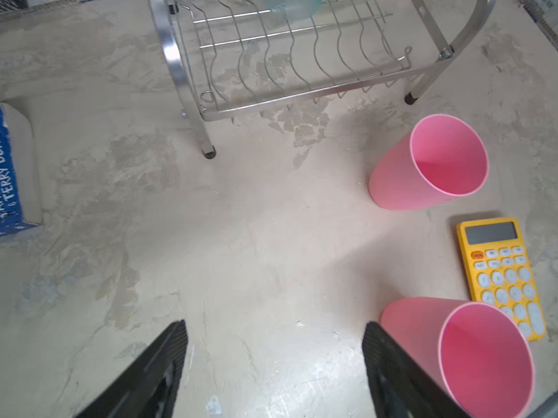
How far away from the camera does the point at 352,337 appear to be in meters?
0.28

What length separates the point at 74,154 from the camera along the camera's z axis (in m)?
0.28

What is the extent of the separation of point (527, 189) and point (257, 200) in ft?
1.30

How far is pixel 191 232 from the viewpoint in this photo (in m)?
0.28

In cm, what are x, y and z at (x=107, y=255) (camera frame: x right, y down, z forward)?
(-19.3, 4.9, 26.0)

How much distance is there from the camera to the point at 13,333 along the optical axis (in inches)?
9.20

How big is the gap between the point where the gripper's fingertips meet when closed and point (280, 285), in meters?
0.18

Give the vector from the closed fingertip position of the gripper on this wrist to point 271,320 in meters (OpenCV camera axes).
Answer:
(-0.005, 0.070, 0.172)

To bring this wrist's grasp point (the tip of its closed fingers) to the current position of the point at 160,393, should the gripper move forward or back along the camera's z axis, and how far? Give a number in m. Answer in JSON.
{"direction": "back", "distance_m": 0.018}

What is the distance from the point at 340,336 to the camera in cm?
27.4

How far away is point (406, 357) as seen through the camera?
74mm

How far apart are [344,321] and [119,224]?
283 mm

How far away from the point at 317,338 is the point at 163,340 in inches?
8.95

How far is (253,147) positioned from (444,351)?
30.8 cm

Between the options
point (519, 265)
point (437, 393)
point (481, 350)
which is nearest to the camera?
point (437, 393)

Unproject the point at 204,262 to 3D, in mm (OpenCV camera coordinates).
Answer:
(-87, 58, 272)

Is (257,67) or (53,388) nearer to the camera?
(53,388)

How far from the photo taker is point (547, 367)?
0.973 feet

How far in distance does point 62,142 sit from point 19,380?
0.24 metres

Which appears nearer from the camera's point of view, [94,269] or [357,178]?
[94,269]

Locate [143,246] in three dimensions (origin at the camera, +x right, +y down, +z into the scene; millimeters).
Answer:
(-157, 40, 267)

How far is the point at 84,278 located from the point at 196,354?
14.4 cm

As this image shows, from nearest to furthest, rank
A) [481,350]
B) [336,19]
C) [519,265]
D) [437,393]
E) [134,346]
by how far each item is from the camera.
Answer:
[437,393]
[481,350]
[134,346]
[519,265]
[336,19]

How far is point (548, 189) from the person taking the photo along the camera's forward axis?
0.36 m

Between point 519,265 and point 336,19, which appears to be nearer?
point 519,265

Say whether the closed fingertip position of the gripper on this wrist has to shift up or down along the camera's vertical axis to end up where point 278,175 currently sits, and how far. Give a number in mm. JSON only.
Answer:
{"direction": "up", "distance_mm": 91}

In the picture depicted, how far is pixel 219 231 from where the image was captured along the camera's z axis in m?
0.28
